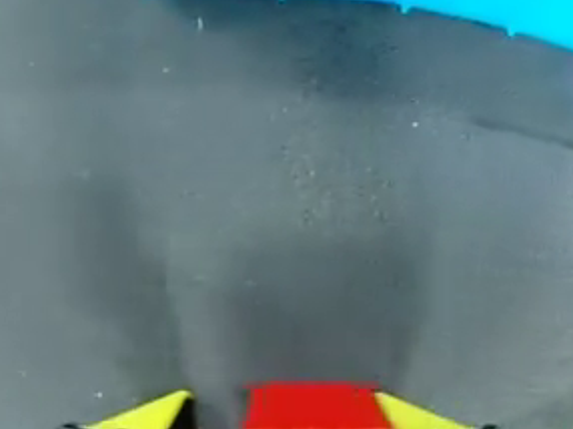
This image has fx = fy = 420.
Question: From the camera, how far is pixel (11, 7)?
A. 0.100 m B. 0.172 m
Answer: A

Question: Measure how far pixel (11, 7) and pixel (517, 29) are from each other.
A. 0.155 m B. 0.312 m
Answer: A

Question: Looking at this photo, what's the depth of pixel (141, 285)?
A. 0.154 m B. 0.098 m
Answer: B

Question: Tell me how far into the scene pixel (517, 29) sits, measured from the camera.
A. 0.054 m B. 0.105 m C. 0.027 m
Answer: B

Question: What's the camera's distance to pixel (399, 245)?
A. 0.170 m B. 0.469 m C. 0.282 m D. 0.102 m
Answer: D

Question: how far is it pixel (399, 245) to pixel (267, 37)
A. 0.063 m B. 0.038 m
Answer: A

